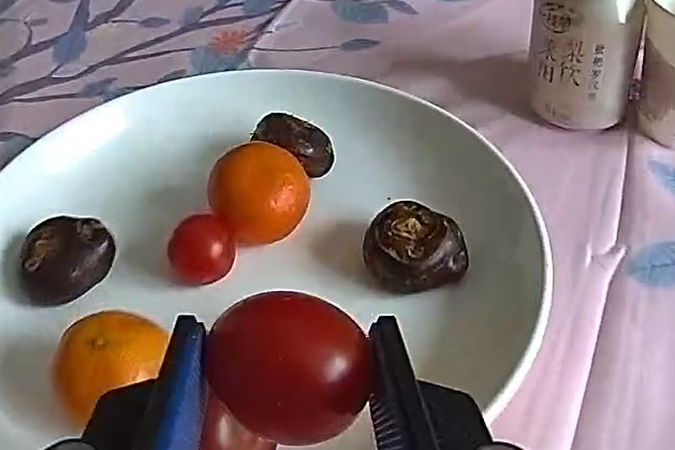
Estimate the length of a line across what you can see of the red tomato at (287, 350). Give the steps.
True size ≈ 2.7 cm
Endpoints: (287, 291), (287, 444)
Size in the image = 444 − 291 = 153 px
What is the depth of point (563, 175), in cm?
32.5
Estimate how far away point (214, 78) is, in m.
0.36
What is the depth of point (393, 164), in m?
0.33
